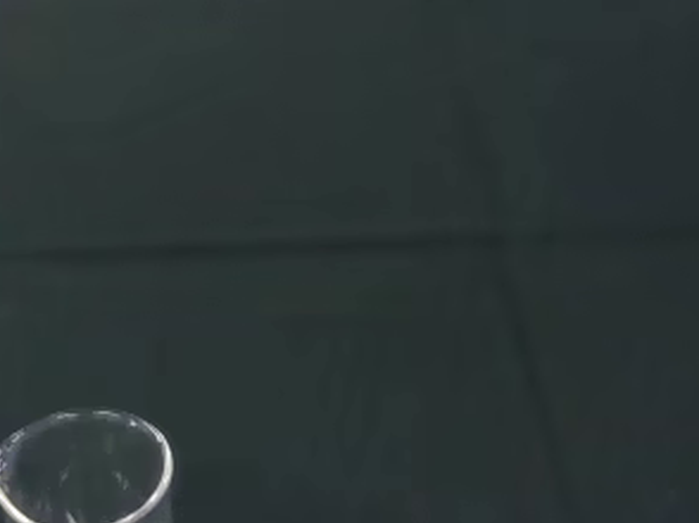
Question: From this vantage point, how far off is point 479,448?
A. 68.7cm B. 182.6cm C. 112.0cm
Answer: A.

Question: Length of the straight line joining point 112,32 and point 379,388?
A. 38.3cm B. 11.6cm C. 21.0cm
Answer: A.

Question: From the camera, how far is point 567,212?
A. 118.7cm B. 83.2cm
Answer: B.

